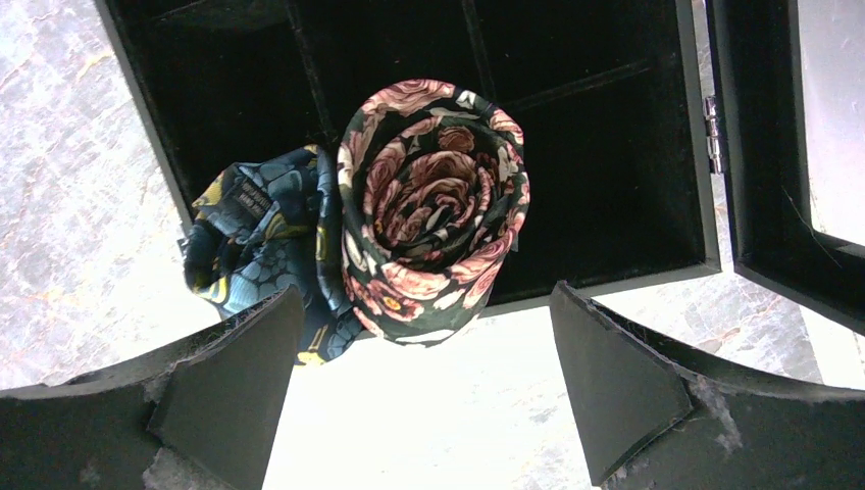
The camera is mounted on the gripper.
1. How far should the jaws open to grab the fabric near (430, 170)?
69 mm
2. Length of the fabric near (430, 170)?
105 mm
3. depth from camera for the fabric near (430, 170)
206 mm
